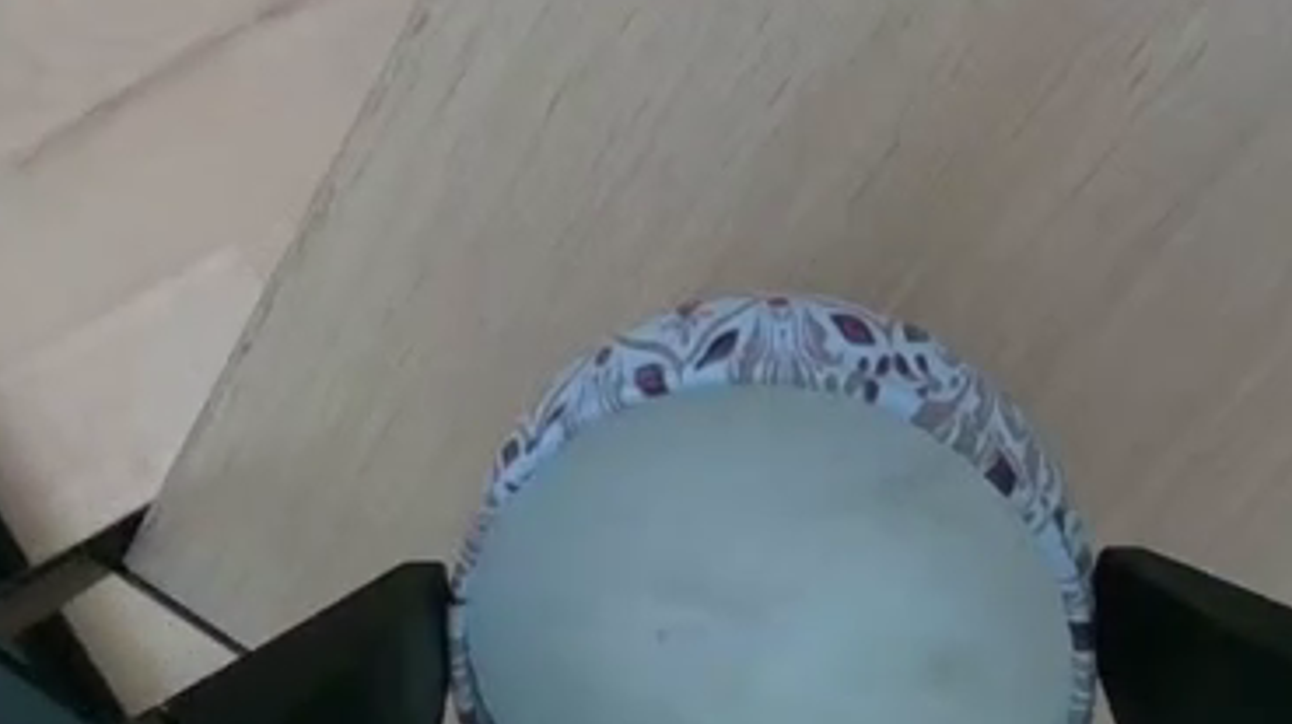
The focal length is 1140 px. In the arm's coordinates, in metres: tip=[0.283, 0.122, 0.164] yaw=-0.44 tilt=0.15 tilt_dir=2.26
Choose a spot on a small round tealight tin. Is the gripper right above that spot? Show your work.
Small round tealight tin: at (772, 641)
Spot straight below the gripper: (760, 593)
Gap right in the image ≈ 0.002 m
Gap up in the image ≈ -0.001 m
Image right, in the arm's axes = (cos(yaw), sin(yaw)) = (cos(-0.44), sin(-0.44)) = (0.905, -0.426)
Image up, in the arm's axes = (-sin(yaw), cos(yaw)) = (0.426, 0.905)
Move = gap right × image right + gap up × image up = 0.002 × (0.905, -0.426) + (-0.001) × (0.426, 0.905) = (0.001, -0.002) m
New position = tip + move = (0.283, 0.122) + (0.001, -0.002) = (0.284, 0.120) m
Distance to move = √(0.001² + (-0.002)²) = 0.002 m
Lined up (within 0.02 m)? 0.002 < 0.02, so yes
